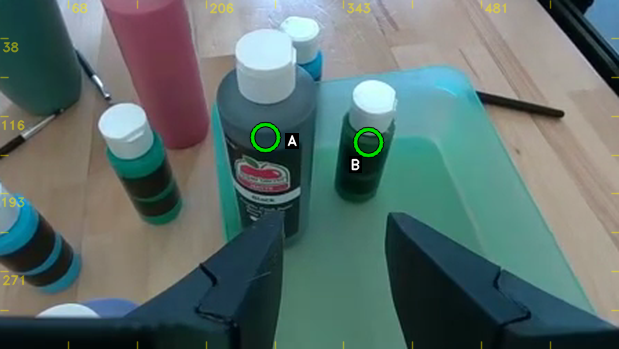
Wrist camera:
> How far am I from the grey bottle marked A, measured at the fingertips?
The gap is 0.103 m.
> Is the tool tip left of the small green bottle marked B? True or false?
true
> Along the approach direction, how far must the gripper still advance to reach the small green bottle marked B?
Estimated 0.169 m.
